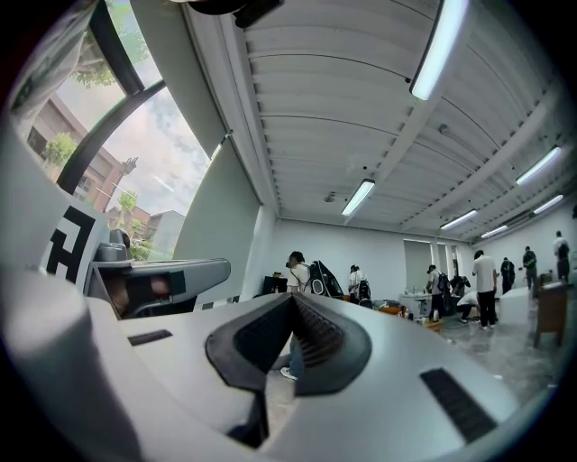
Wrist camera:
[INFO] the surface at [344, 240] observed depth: 3.76 meters
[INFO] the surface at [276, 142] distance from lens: 1.83 meters
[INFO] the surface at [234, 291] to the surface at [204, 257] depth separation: 0.76 meters
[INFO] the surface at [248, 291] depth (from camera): 2.37 meters
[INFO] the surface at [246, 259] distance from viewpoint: 2.48 meters
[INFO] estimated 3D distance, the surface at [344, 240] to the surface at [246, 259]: 2.71 meters
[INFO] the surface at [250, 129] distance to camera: 1.46 meters
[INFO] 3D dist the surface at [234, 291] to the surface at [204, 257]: 1.06 meters
